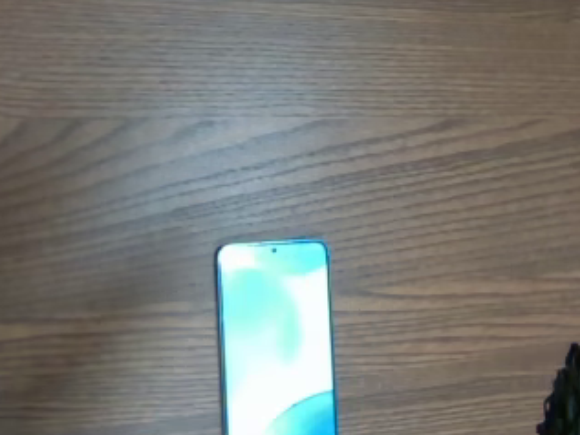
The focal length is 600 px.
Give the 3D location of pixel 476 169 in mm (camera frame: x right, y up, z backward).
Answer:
(140, 37, -447)

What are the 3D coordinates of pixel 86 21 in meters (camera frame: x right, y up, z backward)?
(-0.131, 0.126, -0.372)

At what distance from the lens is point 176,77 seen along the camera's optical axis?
0.387m

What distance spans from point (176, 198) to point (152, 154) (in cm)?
3.2

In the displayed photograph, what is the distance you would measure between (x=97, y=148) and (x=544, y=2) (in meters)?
0.361

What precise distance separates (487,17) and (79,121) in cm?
31.1

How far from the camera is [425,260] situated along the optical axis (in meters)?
0.435

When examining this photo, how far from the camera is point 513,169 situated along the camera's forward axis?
455mm

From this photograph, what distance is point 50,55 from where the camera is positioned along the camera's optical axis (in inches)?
14.40

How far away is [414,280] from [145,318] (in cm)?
18.9

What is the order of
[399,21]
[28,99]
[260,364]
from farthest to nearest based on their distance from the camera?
[399,21] → [260,364] → [28,99]

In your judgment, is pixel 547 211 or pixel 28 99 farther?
pixel 547 211

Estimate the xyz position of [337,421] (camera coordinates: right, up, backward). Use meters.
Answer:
(0.032, -0.139, -0.417)

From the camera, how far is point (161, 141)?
38.4cm

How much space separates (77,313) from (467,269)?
10.77 inches

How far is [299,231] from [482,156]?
0.154 m

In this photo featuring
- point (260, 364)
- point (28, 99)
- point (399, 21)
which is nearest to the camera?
point (28, 99)

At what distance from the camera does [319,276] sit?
404 millimetres

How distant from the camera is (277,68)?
1.330 ft

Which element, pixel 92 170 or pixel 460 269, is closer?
pixel 92 170

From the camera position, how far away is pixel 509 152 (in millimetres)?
455

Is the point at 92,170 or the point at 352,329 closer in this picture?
the point at 92,170

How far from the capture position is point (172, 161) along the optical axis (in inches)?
15.21
